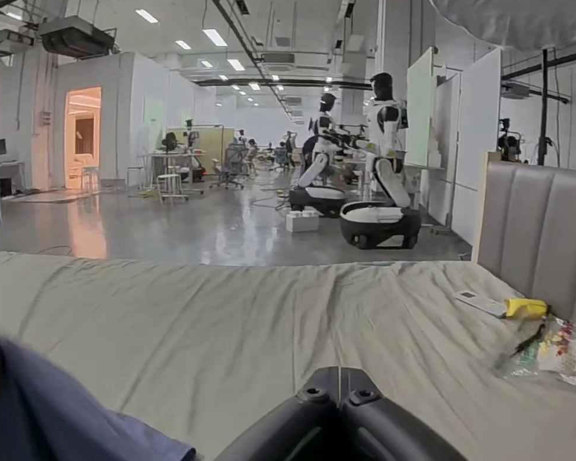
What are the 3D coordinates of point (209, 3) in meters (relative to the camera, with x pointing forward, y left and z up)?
(6.087, 1.865, 4.838)

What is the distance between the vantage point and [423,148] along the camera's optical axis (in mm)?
3399

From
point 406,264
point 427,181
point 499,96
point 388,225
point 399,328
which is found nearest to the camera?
point 399,328

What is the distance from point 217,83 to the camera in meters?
6.836

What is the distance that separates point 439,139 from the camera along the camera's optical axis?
11.711 ft

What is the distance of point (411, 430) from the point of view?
68 mm

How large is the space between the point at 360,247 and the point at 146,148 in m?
5.721

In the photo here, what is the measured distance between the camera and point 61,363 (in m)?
0.486

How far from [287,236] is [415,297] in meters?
2.548

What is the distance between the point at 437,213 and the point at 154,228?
3318 millimetres

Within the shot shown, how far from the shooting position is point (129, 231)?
357.7cm

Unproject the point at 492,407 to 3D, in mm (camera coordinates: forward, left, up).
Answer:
(379, -288, -264)

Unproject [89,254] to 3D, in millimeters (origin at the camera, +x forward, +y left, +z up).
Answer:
(2832, 1879, -217)

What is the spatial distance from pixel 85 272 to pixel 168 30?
780.8cm

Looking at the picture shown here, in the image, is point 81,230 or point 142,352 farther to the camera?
point 81,230

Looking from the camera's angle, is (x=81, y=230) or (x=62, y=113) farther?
(x=62, y=113)

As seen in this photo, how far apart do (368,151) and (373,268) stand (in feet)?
5.978

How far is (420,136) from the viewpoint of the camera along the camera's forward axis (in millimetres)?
3482

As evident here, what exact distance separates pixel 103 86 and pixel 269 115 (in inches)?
147.27

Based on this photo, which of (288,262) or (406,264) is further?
(288,262)

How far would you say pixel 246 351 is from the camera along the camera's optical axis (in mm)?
573

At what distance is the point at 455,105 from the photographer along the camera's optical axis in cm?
307.2

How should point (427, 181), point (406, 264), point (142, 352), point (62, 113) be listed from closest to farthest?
1. point (142, 352)
2. point (406, 264)
3. point (427, 181)
4. point (62, 113)
